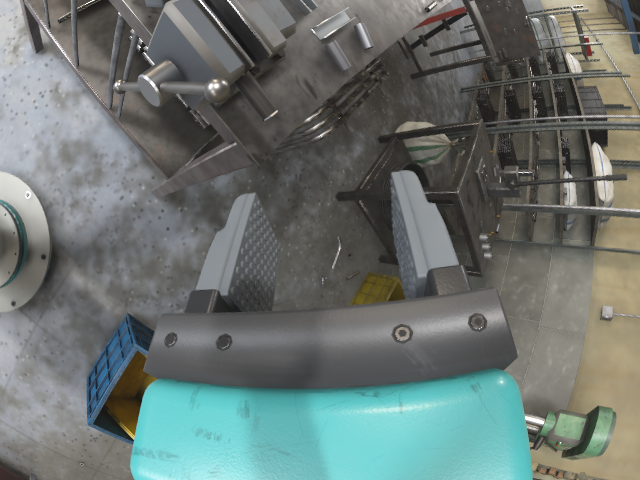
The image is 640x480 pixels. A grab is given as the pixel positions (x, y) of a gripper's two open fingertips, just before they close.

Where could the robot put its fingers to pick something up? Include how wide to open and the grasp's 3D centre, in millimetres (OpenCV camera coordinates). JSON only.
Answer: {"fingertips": [[354, 23], [366, 52]], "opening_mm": 75, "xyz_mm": [88, -442, 521]}

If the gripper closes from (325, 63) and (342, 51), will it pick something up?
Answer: Yes

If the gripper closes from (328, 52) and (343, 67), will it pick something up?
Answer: No

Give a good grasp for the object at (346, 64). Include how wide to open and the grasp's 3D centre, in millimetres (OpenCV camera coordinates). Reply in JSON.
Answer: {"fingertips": [[323, 41], [343, 75]], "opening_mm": 79, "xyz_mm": [26, -346, 475]}

